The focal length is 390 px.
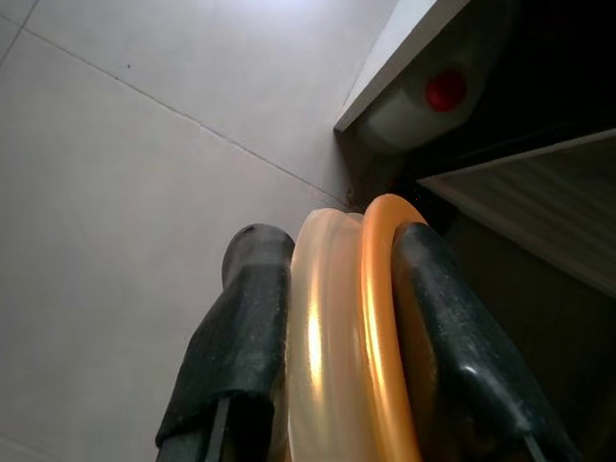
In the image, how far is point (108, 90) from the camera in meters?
0.612

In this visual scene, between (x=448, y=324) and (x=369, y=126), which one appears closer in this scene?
(x=448, y=324)

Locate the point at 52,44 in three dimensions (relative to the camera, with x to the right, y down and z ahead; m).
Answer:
(-0.399, -0.289, 0.600)

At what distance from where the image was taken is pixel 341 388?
0.207 ft

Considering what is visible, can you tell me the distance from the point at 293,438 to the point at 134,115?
657 millimetres

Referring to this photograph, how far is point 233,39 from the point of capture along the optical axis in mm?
623

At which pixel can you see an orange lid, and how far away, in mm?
(381, 327), 67 mm

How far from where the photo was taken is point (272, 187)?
0.645 metres

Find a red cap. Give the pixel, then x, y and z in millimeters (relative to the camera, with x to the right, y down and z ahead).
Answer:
(428, 96), at (128, -147, 424)

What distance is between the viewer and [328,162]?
0.651 m

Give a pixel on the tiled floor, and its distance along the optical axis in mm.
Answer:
(145,192), 625 mm

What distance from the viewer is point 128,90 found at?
24.19 inches

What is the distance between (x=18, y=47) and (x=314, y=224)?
0.731 meters

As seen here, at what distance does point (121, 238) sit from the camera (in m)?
0.623

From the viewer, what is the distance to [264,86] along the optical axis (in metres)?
0.633

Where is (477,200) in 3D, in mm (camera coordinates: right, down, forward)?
(247, -46, 578)

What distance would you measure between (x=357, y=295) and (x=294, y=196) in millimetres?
581

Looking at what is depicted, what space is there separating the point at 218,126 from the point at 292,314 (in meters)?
0.607

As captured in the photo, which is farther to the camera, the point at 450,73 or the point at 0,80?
the point at 0,80
